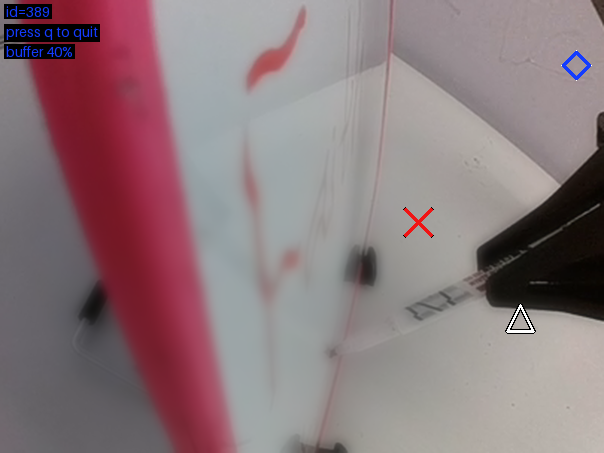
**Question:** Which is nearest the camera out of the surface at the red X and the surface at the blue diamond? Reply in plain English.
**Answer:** Pretty sure it's the surface at the red X.

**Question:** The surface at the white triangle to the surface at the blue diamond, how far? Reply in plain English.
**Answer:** Around 402 millimeters, point to point.

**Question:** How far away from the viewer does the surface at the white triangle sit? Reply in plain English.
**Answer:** About 444 millimeters from the camera.

